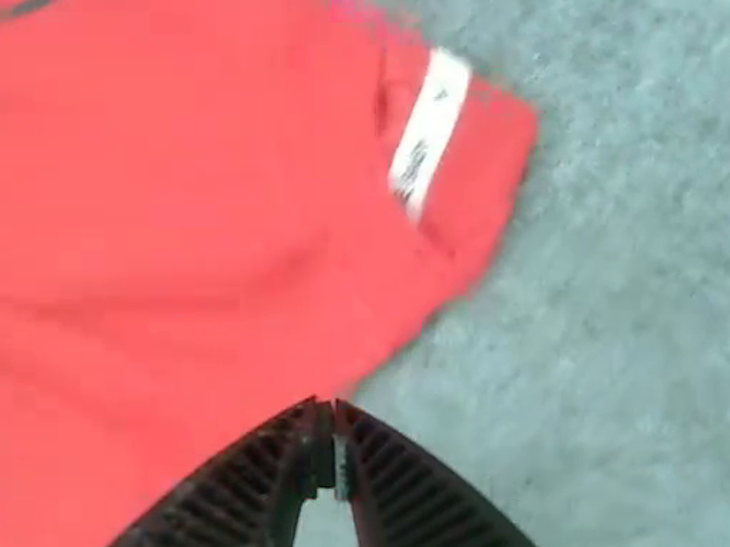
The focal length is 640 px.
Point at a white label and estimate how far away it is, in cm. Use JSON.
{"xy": [428, 128], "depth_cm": 17.1}
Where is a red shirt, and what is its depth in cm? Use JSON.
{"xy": [134, 255], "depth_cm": 18.1}
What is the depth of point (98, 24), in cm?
16.0
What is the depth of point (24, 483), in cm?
20.8
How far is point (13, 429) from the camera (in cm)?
20.0
